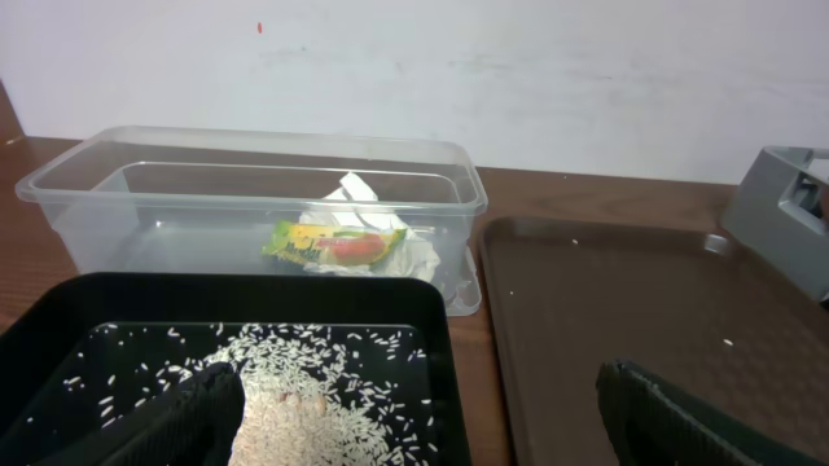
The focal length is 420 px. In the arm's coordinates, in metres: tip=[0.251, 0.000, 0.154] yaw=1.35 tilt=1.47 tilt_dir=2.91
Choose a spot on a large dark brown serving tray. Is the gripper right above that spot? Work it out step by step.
Large dark brown serving tray: at (622, 298)
Going straight down, the gripper lands: below the image
Gap right in the image ≈ 0.205 m
Gap up in the image ≈ 0.236 m
Image right, in the arm's axes = (cos(yaw), sin(yaw)) = (cos(1.35), sin(1.35)) = (0.219, 0.976)
Image up, in the arm's axes = (-sin(yaw), cos(yaw)) = (-0.976, 0.219)
Move = gap right × image right + gap up × image up = 0.205 × (0.219, 0.976) + 0.236 × (-0.976, 0.219) = (-0.185, 0.252) m
Goal = tip + move = (0.251, 0.000) + (-0.185, 0.252) = (0.066, 0.252) m
Distance to move = √((-0.185)² + 0.252²) = 0.313 m
Lined up (within 0.02 m)? 0.313 ≥ 0.02, so no
